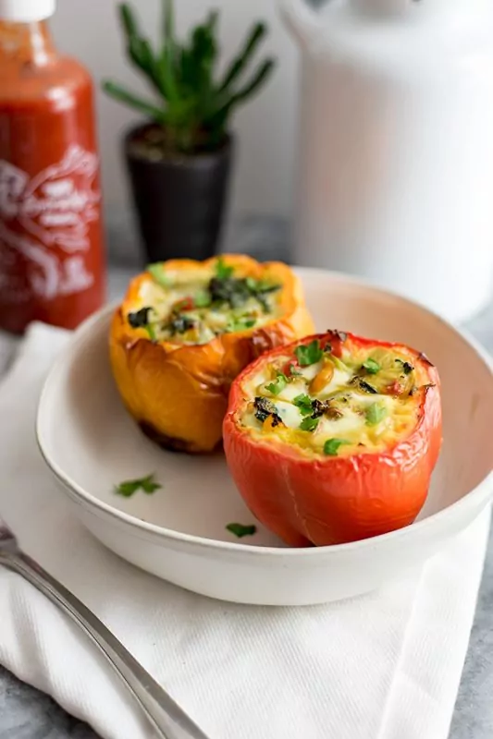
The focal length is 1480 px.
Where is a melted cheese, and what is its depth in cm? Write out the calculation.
Location: (344, 399)
Edge pixels: (242, 412), (420, 395)
Apparent size = sqrt((420 - 242)^2 + (412 - 395)^2) = 179 px
Physical size: about 6.5 cm
Distance from the camera = focal length * physical size / apparent size = 1480 * 6.5 / 179 = 53.7 cm
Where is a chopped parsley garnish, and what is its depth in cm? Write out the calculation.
Location: (137, 486)
Edge pixels: (115, 490), (158, 483)
Apparent size = sqrt((158 - 115)^2 + (490 - 483)^2) = 44 px
Physical size: about 1.8 cm
Distance from the camera = focal length * physical size / apparent size = 1480 * 1.8 / 44 = 60.5 cm
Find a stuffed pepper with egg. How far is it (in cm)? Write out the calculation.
Location: (334, 438)
Edge pixels: (240, 490), (437, 381)
Apparent size = sqrt((437 - 240)^2 + (490 - 381)^2) = 225 px
Physical size: about 8.1 cm
Distance from the camera = focal length * physical size / apparent size = 1480 * 8.1 / 225 = 53.3 cm
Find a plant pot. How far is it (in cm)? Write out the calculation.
Location: (178, 198)
Edge pixels: (154, 126), (196, 259)
Apparent size = sqrt((196 - 154)^2 + (259 - 126)^2) = 139 px
Physical size: about 7.1 cm
Distance from the camera = focal length * physical size / apparent size = 1480 * 7.1 / 139 = 75.6 cm
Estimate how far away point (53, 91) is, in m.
0.662
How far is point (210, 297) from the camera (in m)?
0.611
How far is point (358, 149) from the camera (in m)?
0.695
